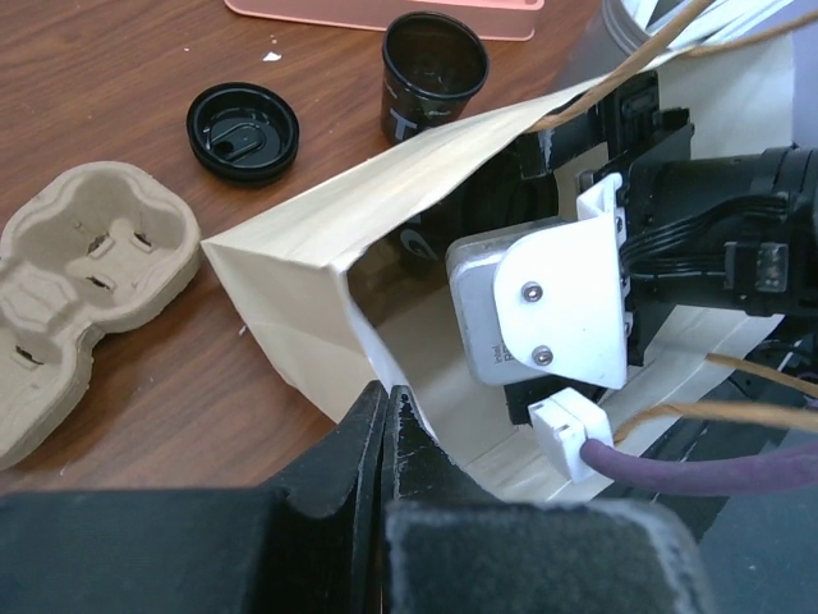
Q1. Of the black coffee cup or the black lid, which one would someone be wrong to call the one on the left in this photo?
A1. The black coffee cup

Q2. Turn this picture upside down. Is the black coffee cup then on the left or right of the black lid?
A2. Left

